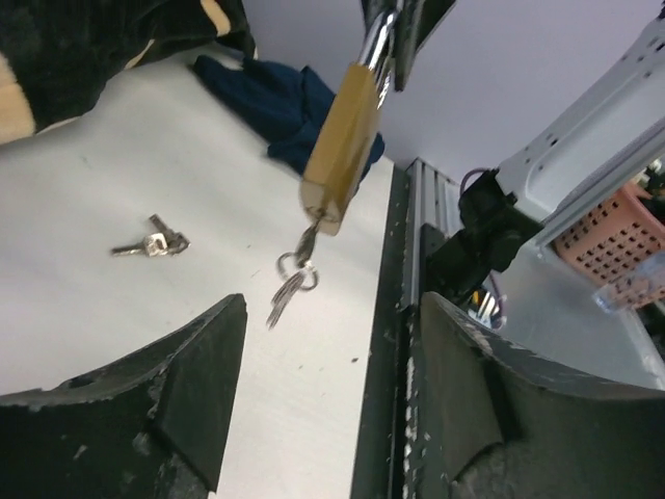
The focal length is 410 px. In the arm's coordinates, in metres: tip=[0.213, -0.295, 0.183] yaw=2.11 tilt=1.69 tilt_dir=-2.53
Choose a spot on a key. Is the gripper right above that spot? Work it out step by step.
Key: pixel (153, 244)
Spot straight below the gripper: (202, 461)
Gap right in the image: about -0.082 m
Gap up in the image: about 0.152 m
Image right, in the arm's axes = (cos(yaw), sin(yaw)) = (cos(2.11), sin(2.11)) = (-0.513, 0.858)
Image up, in the arm's axes = (-sin(yaw), cos(yaw)) = (-0.858, -0.513)
Move = gap right * image right + gap up * image up = -0.082 * (-0.513, 0.858) + 0.152 * (-0.858, -0.513) = (-0.088, -0.148) m
New position = tip + move = (0.213, -0.295) + (-0.088, -0.148) = (0.125, -0.443) m
Length of the move = sqrt((-0.088)^2 + (-0.148)^2) = 0.172 m
Lined up (within 0.02 m)? 0.172 >= 0.02, so no
